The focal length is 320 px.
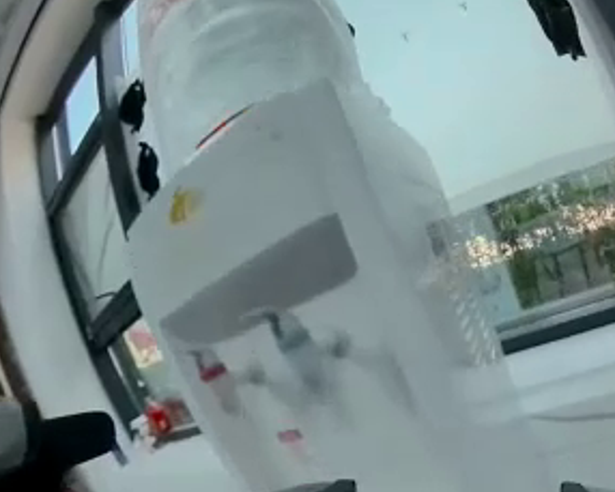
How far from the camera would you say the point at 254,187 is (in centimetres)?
26.1

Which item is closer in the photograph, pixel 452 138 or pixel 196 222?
pixel 196 222

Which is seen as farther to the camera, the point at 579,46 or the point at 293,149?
the point at 579,46

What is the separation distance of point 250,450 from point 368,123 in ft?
1.157

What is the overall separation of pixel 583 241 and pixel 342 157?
0.730 metres

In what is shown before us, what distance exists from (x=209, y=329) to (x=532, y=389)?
543 mm

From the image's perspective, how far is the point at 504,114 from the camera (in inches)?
27.46

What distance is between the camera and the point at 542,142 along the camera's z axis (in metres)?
0.646

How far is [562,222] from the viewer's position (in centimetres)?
63.5

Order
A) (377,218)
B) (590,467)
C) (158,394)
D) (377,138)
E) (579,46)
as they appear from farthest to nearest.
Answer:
(158,394) → (579,46) → (590,467) → (377,138) → (377,218)

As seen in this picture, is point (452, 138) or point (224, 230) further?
point (452, 138)

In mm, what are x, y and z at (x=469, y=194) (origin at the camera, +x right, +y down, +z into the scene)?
(387, -145, 755)

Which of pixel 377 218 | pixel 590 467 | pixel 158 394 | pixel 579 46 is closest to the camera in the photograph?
pixel 377 218

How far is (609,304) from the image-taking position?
523mm

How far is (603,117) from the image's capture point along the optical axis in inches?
21.95

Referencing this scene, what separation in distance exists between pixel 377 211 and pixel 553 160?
691 millimetres

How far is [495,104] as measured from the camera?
0.708m

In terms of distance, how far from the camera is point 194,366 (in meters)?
0.351

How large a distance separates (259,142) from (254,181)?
28 mm

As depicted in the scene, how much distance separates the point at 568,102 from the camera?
0.604 metres

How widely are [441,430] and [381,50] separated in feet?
3.147

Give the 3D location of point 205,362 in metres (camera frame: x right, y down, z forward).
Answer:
(-0.096, 0.098, 0.298)

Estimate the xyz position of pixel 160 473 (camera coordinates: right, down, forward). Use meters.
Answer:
(-0.661, 0.832, 1.161)
